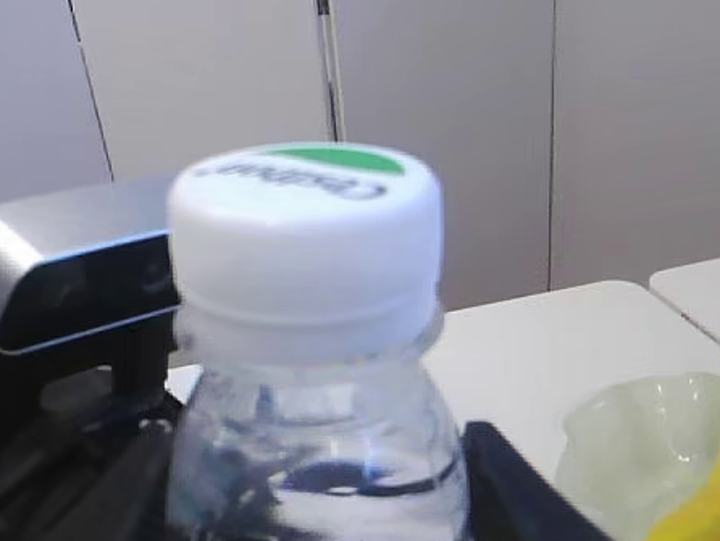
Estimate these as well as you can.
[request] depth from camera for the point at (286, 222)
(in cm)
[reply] 8.3 cm
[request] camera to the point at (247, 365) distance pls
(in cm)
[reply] 9.1 cm
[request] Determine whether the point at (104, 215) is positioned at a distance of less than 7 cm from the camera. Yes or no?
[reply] no
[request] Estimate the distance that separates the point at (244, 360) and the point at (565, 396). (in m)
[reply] 0.643 m
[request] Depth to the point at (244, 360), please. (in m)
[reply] 0.090 m
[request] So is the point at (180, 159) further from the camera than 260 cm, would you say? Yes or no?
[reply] no
